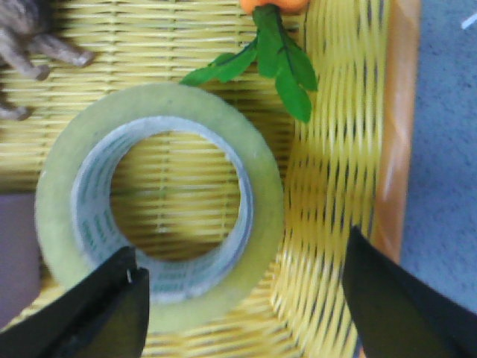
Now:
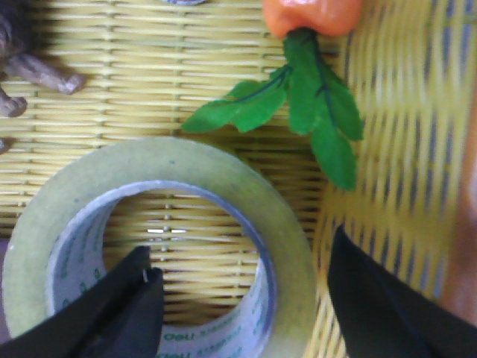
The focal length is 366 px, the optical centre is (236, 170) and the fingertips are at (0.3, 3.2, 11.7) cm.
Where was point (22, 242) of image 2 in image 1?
[52, 169]
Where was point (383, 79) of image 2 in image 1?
[330, 44]
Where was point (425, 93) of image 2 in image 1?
[358, 47]
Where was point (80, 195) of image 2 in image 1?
[99, 129]
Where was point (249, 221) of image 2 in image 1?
[230, 146]
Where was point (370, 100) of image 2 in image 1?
[322, 62]
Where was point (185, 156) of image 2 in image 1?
[180, 97]
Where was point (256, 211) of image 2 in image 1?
[236, 138]
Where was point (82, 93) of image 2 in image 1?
[91, 67]
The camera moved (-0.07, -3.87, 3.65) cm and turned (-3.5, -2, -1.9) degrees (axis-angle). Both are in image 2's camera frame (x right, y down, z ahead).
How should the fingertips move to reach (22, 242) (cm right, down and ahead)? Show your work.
Same point in image 1: (52, 169)
Lens distortion: small
Corrected for the turn = (52, 169) rotated by (3.5, 2, 1.9) degrees = (68, 141)
Parallax in y = 141 - 242 = -101 px
Pixels from centre = 141 - 170 = -29 px
Depth = (focal length × move down - pixels from centre × move ahead) / parallax = (366 × (-3.87) - (-29) × 3.65) / (-101) = (-1416.42 - (-105.85)) / (-101) = -1310.57 / (-101) = 13.0 cm
Right of the camera = (x - centre x) × depth / focal length = (22 - 236) × 13.0 / 366 = -7.6 cm
Down from the camera = (y - centre y) × depth / focal length = (242 - 170) × 13.0 / 366 = 2.6 cm
From the fingertips = (right, down, depth) - fingertips = (-7.6, 2.6, 13.0) - (0.3, 3.2, 11.7) = (-7.9, -0.6, 1.3) cm
Between the fingers? no
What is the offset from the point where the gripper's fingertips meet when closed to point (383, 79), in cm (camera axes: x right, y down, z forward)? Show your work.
Same point in image 1: (330, 44)
Lens distortion: small
Corrected for the turn = (330, 44) rotated by (3.5, 2, 1.9) degrees = (351, 21)
Parallax in y = 21 - 79 = -58 px
Pixels from centre = 21 - 170 = -149 px
Depth = (focal length × move down - pixels from centre × move ahead) / parallax = (366 × (-3.87) - (-149) × 3.65) / (-58) = (-1416.42 - (-543.85)) / (-58) = -872.57 / (-58) = 15.0 cm
Right of the camera = (x - centre x) × depth / focal length = (383 - 236) × 15.0 / 366 = 6.0 cm
Down from the camera = (y - centre y) × depth / focal length = (79 - 170) × 15.0 / 366 = -3.7 cm
From the fingertips = (right, down, depth) - fingertips = (6.0, -3.7, 15.0) - (0.3, 3.2, 11.7) = (5.7, -6.9, 3.3) cm
Between the fingers? no
